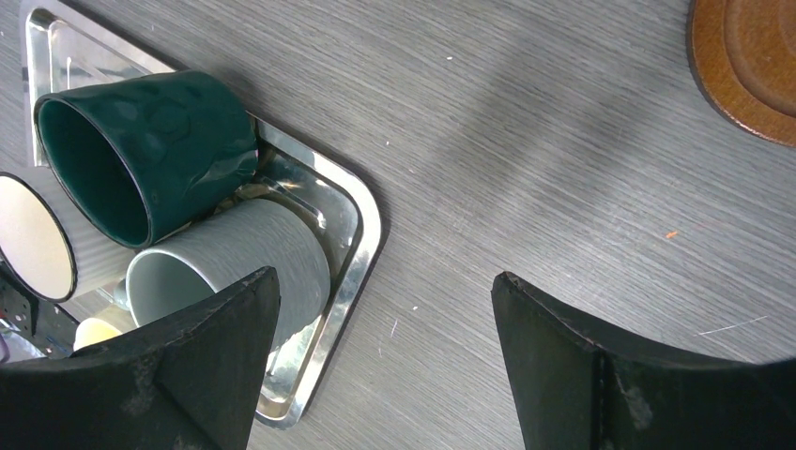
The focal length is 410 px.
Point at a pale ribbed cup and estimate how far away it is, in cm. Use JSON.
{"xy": [62, 257], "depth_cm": 24.4}
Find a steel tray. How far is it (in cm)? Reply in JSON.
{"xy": [75, 55], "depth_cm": 32.3}
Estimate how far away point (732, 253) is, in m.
0.185
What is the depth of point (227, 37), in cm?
25.9
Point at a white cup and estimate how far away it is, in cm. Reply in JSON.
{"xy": [255, 236], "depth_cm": 24.1}
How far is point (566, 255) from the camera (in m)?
0.217
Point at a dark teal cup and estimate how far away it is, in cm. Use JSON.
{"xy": [147, 140], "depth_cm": 20.3}
